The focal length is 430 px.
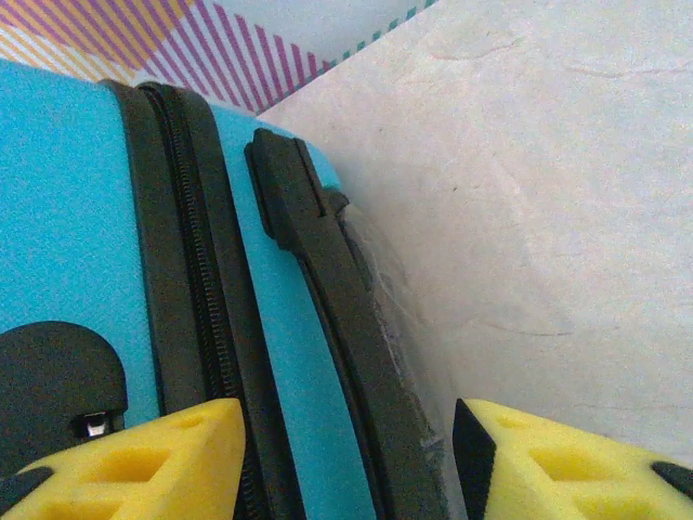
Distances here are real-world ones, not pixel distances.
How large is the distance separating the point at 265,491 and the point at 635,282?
132mm

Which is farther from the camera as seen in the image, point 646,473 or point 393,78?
point 393,78

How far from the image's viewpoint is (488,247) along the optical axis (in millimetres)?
178

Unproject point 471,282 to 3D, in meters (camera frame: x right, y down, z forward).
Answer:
(0.056, 0.009, 0.184)

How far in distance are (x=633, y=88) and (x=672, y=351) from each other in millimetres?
88

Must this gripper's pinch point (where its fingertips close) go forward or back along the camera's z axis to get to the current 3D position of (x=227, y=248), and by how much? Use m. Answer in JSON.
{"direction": "forward", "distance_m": 0.044}

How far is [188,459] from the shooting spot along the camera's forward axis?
0.217ft

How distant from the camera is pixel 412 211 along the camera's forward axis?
0.208 metres

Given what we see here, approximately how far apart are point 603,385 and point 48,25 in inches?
12.22

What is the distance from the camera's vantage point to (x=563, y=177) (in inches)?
6.22

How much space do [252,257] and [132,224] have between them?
0.038m

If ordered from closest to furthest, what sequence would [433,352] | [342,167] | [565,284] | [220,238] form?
1. [220,238]
2. [565,284]
3. [433,352]
4. [342,167]

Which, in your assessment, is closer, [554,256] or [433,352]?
[554,256]

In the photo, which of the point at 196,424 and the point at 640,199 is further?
the point at 640,199

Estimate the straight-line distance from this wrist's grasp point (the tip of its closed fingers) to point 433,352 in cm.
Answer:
11.2

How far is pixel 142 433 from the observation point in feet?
0.244

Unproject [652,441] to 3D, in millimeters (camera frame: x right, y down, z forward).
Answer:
(100, 58, 136)

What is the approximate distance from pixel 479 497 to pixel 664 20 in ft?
0.516

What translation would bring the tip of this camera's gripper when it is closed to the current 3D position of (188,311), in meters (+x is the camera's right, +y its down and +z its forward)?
(-0.046, -0.021, 0.031)

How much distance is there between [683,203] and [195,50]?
9.90 inches

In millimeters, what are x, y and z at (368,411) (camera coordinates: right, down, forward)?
(8, 44, 125)

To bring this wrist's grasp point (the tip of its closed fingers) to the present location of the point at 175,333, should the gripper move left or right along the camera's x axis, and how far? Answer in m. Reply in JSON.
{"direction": "left", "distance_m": 0.048}

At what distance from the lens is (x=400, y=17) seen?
0.722 ft

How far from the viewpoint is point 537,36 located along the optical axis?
166 mm

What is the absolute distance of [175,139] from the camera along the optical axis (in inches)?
5.71

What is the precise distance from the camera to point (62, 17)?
0.721 feet

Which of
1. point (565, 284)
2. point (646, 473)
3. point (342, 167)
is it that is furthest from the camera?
point (342, 167)
